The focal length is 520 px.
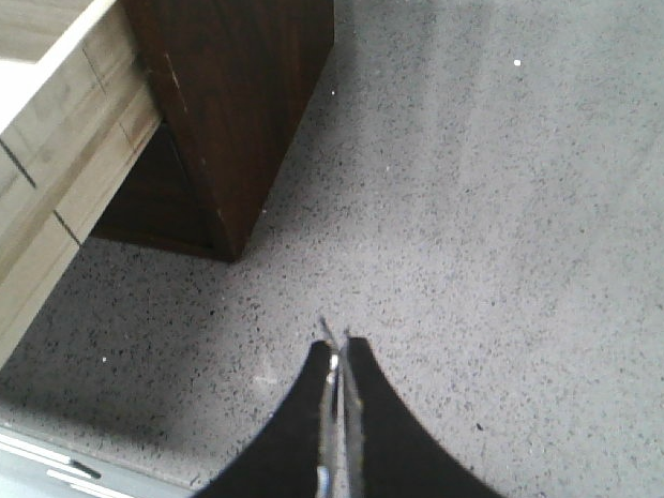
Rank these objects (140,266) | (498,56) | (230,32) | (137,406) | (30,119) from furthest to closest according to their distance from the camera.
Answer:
(498,56), (140,266), (137,406), (230,32), (30,119)

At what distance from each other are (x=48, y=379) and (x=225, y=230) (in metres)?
0.127

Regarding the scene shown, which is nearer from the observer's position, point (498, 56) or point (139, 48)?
point (139, 48)

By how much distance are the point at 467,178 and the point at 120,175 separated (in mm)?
237

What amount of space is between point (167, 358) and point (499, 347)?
0.615 ft

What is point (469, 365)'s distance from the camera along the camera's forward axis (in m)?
0.290

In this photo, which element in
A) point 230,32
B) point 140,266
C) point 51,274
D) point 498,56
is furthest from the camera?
point 498,56

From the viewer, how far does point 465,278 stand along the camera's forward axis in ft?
1.057

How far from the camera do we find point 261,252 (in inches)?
13.39

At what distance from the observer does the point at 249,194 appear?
0.330 metres

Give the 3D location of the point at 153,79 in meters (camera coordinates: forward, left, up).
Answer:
(0.226, 0.076, 0.073)

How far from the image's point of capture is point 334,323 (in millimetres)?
309

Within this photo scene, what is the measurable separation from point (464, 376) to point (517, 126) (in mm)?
209

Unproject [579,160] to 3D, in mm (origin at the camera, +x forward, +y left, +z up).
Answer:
(375, -178, 64)

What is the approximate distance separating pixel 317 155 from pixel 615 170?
21.1cm

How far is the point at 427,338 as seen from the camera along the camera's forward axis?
0.301 meters

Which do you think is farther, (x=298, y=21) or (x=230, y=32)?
(x=298, y=21)

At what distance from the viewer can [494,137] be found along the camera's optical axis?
0.393 m

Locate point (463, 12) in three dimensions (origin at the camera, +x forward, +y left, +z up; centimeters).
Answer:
(49.2, -12.4, 22.4)

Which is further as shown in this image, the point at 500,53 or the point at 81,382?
the point at 500,53

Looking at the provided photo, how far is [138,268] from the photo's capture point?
1.109 feet

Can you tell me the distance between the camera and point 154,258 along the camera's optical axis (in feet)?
1.119

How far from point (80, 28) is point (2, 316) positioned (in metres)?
0.104
